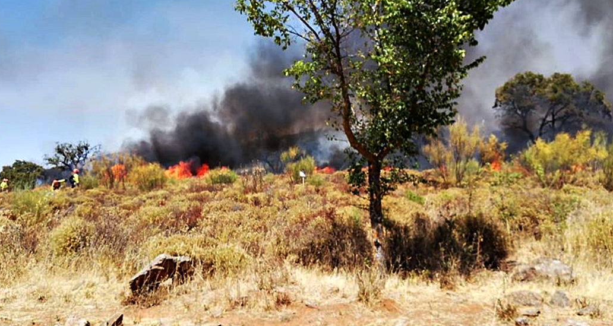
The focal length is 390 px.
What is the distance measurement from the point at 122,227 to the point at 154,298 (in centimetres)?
409

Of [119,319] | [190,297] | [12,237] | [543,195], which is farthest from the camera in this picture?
[543,195]

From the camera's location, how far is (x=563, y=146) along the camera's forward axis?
1977 centimetres

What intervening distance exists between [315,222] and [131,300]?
5.29 m

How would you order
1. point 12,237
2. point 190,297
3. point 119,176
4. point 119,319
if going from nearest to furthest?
point 119,319
point 190,297
point 12,237
point 119,176

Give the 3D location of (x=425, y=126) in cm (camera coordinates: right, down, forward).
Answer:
(238, -74, 784)

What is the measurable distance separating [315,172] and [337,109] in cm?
1747

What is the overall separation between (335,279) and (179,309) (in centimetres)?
274

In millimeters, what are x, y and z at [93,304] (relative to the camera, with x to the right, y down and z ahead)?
(-3231, 2146, 5853)

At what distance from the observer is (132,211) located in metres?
14.1

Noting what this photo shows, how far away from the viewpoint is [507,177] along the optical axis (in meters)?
15.3

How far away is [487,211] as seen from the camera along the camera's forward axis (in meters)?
10.4

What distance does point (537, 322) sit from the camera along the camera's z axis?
4.82 meters

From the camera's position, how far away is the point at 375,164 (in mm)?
8183

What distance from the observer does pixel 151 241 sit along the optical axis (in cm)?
831

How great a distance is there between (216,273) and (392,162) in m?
4.42

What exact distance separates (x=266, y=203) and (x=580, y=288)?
10.1 m

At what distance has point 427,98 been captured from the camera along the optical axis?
780 centimetres

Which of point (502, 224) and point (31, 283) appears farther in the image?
point (502, 224)

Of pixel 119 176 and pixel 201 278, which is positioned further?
pixel 119 176

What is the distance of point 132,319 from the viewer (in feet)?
17.0

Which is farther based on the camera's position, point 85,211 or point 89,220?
point 85,211

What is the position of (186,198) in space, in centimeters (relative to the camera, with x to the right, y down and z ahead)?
(-502, 149, 1616)
